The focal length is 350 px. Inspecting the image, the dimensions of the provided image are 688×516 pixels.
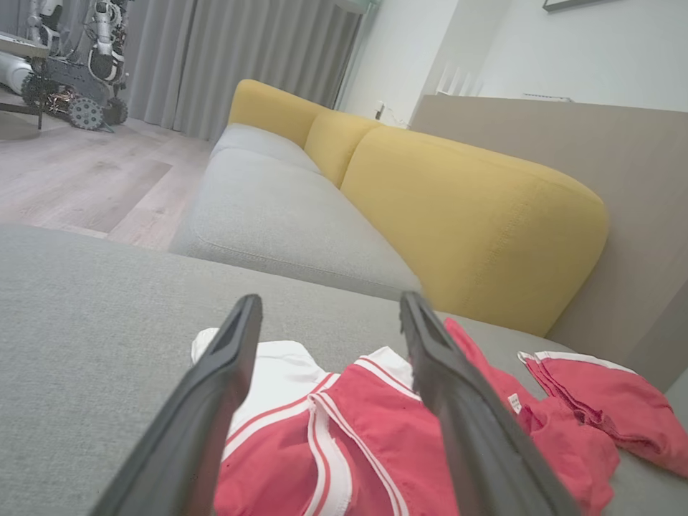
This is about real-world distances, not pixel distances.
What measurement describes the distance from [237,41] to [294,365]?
3659 mm

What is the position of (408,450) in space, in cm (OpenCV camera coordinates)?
(4.9, 14.5, 25.8)

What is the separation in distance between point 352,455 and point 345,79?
3648 mm

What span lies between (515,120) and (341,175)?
0.82m

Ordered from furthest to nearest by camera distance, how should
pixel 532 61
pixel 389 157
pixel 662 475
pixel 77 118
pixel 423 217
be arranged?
pixel 77 118 → pixel 532 61 → pixel 389 157 → pixel 423 217 → pixel 662 475

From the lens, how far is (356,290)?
0.73 metres

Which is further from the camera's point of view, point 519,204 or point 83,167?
point 83,167

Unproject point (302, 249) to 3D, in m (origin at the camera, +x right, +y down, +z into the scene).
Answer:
(-0.085, -0.017, 0.718)

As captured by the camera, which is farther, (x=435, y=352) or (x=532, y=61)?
(x=532, y=61)

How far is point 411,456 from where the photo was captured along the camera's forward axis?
255 mm

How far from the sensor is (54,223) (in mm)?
1100

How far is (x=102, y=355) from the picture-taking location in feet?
0.87

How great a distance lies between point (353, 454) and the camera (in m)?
0.23

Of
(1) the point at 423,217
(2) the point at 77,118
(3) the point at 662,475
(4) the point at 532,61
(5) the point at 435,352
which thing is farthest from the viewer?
(2) the point at 77,118

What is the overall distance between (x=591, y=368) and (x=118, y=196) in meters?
1.72

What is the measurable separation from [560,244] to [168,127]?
11.699 feet

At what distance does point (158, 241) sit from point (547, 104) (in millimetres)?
1376

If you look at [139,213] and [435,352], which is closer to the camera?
[435,352]

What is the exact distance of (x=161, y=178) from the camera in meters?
1.89

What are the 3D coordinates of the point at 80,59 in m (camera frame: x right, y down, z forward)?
(-1.987, -1.504, 2.537)

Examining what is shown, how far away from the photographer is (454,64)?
72.80 inches

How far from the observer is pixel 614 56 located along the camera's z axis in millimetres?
1217

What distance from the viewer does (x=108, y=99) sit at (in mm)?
2476
